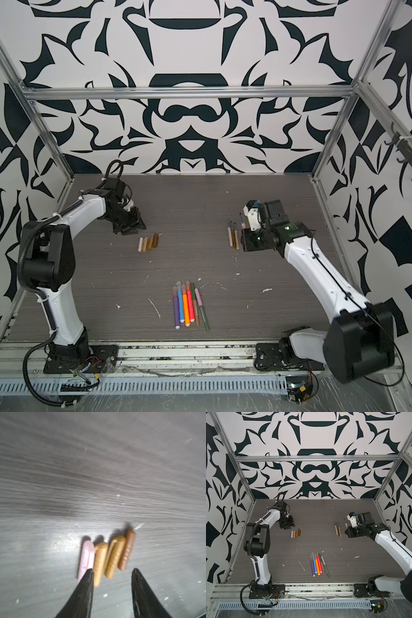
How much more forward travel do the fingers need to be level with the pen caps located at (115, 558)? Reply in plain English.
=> To be level with the pen caps located at (115, 558), the gripper must still advance 46mm.
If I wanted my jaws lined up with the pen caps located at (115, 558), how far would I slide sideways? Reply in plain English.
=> The lateral offset of the pen caps located at (115, 558) from the gripper fingertips is 7mm right.
